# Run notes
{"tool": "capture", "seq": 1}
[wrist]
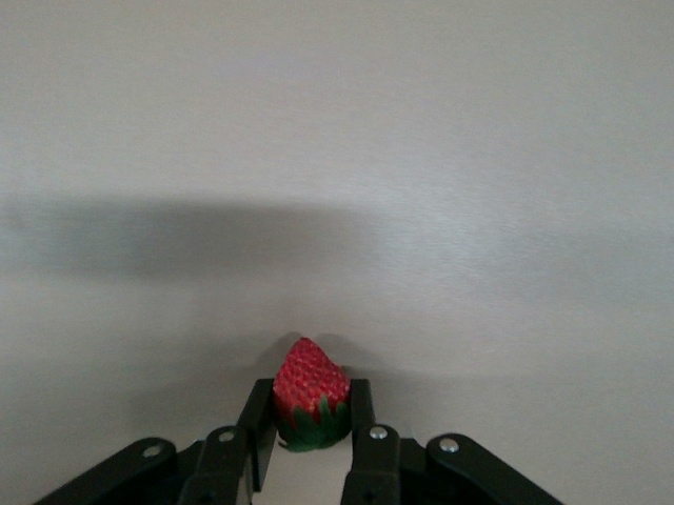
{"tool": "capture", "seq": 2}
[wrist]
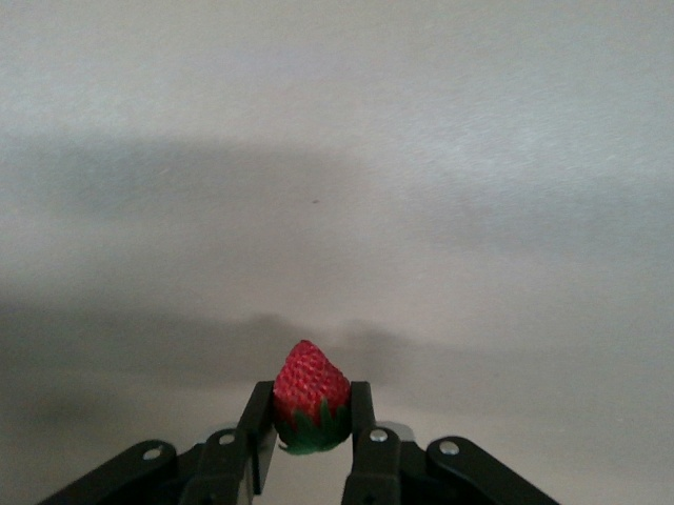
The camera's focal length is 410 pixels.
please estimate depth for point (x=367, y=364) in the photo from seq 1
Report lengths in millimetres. 171mm
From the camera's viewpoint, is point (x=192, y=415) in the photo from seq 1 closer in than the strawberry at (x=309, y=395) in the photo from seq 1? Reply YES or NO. NO
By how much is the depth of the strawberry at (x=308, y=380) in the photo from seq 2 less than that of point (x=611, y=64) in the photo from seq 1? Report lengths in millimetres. 24mm
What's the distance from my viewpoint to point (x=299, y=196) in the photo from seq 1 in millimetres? 165mm
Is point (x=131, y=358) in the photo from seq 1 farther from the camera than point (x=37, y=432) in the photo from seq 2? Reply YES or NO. NO
